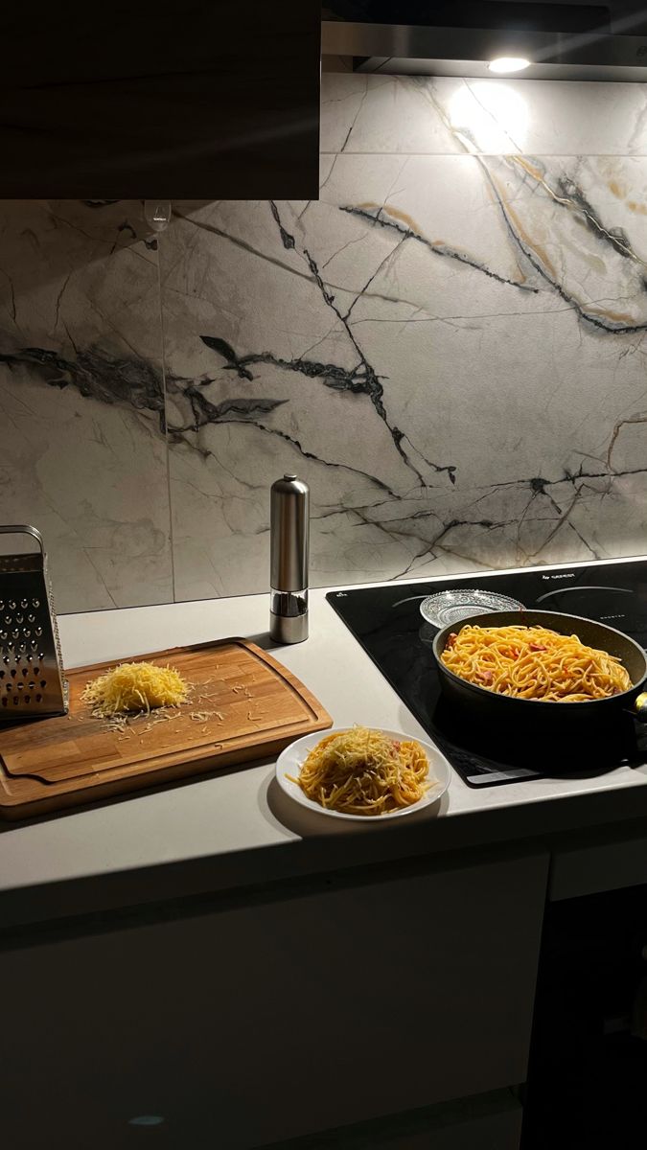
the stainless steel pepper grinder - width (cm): 5
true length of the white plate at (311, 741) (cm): 20
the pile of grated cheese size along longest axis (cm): 14
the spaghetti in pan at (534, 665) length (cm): 24
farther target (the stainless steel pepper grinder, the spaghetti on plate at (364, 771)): stainless steel pepper grinder
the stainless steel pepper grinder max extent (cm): 23
